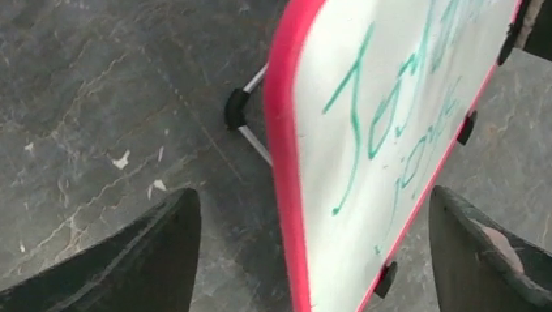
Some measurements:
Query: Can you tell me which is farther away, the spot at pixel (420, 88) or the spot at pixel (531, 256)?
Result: spot at pixel (420, 88)
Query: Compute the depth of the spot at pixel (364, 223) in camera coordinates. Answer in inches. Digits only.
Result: 10.8
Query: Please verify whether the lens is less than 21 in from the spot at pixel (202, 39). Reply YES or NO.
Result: YES
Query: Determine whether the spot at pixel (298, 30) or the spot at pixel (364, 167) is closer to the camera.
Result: spot at pixel (298, 30)
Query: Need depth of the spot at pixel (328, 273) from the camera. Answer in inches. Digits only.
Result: 9.8
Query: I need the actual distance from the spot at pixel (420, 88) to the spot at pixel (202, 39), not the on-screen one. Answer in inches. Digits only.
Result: 5.8
